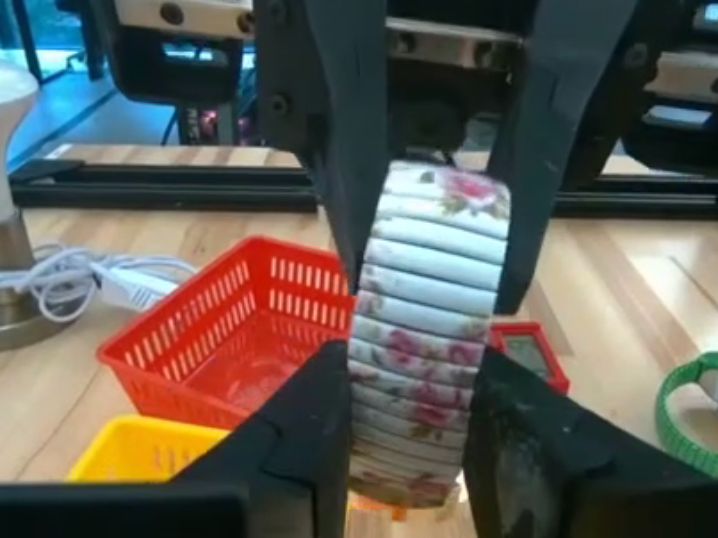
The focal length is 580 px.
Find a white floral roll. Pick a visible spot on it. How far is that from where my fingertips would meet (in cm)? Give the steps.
Where the fingertips would meet: pixel (406, 366), depth ≈ 11.0 cm
White floral roll: pixel (439, 241), depth ≈ 8.9 cm
Ahead = object depth - fingertip depth = 8.9 - 11.0 = -2.1 cm
Right of the fingertips ≈ 0.3 cm
Down from the fingertips ≈ -2.3 cm
Straight-line distance = sqrt(ahead^2 + right^2 + down^2) = sqrt((-2.1)^2 + 0.3^2 + (-2.3)^2) = 3.1 cm
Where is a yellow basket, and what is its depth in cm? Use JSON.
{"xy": [145, 448], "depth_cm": 25.7}
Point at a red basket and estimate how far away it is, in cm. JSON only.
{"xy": [209, 351], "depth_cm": 37.7}
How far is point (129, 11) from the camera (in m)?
0.151
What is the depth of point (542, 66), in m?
0.116
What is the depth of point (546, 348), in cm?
37.2
